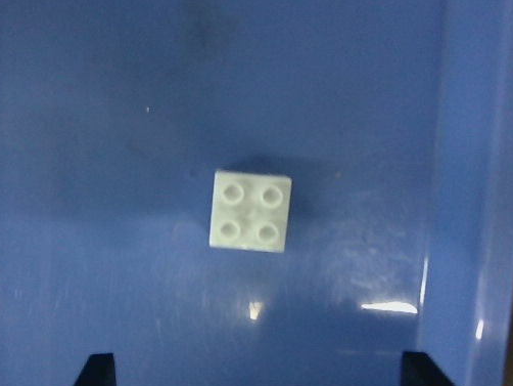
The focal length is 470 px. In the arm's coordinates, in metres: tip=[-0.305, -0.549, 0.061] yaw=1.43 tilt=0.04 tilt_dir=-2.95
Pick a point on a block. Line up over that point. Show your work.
Block: at (248, 202)
Where the gripper would land: (252, 298)
Gap right in the picture ≈ -0.001 m
Gap up in the picture ≈ 0.048 m
Picture right, in the arm's axes = (cos(yaw), sin(yaw)) = (cos(1.43), sin(1.43)) = (0.140, 0.990)
Picture up, in the arm's axes = (-sin(yaw), cos(yaw)) = (-0.990, 0.140)
Move = gap right × picture right + gap up × picture up = -0.001 × (0.140, 0.990) + 0.048 × (-0.990, 0.140) = (-0.048, 0.006) m
Goal = tip + move = (-0.305, -0.549) + (-0.048, 0.006) = (-0.353, -0.543) m
Distance to move = √((-0.048)² + 0.006²) = 0.048 m
Lined up to begin with (within 0.02 m)? 0.048 ≥ 0.02, so no
